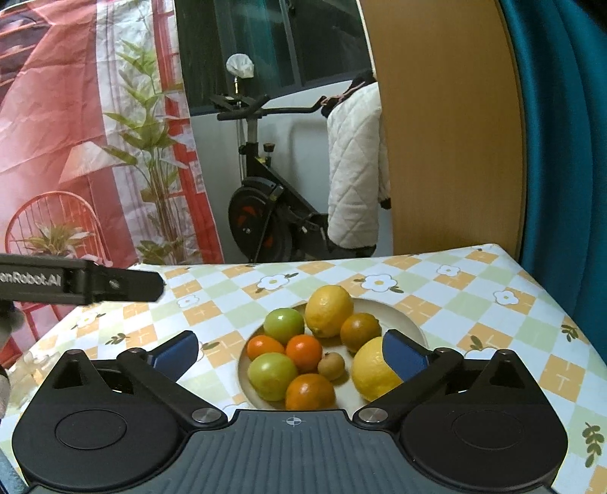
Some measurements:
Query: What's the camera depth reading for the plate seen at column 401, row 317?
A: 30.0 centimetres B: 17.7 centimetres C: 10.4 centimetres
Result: A: 30.0 centimetres
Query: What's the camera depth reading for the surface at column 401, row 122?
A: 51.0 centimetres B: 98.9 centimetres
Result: A: 51.0 centimetres
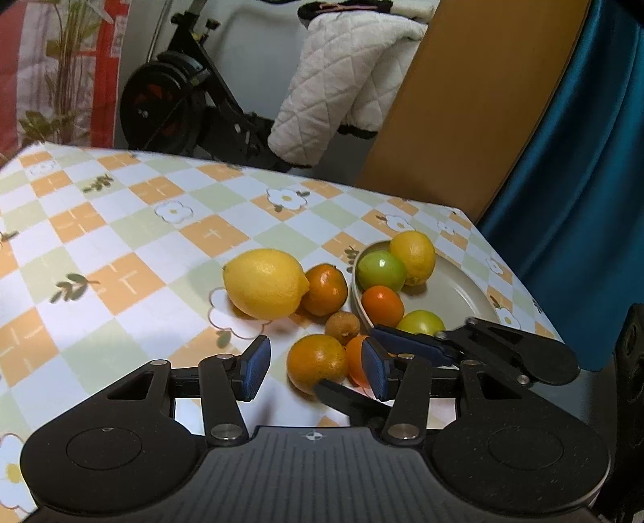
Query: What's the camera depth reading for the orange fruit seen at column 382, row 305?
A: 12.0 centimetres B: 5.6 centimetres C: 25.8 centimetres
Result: C: 25.8 centimetres
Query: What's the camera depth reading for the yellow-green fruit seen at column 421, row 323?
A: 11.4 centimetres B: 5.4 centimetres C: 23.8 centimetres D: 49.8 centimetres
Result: C: 23.8 centimetres
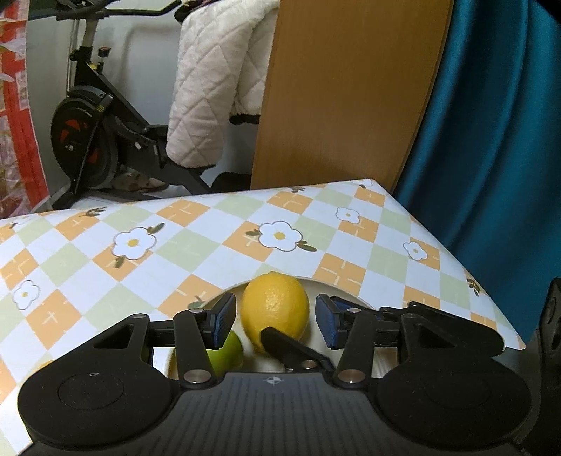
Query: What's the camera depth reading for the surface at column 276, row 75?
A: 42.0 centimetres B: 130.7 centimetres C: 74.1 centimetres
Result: A: 42.0 centimetres
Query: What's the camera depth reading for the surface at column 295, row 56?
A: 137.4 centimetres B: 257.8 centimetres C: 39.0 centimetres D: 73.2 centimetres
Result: C: 39.0 centimetres
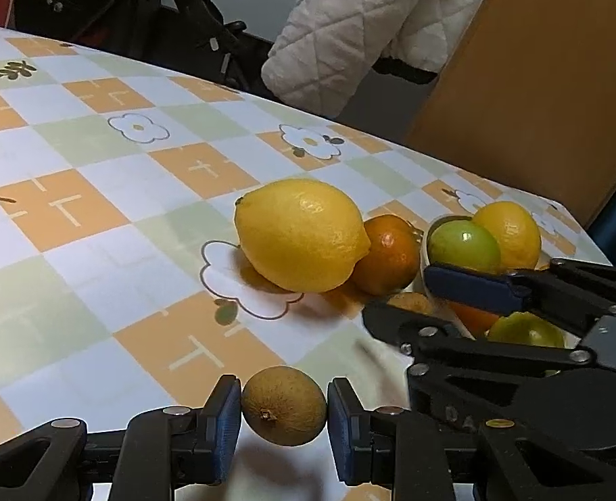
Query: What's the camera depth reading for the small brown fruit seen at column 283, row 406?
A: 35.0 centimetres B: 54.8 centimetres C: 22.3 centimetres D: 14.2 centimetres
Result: D: 14.2 centimetres
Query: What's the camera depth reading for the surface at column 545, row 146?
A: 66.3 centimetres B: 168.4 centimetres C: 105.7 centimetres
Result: A: 66.3 centimetres
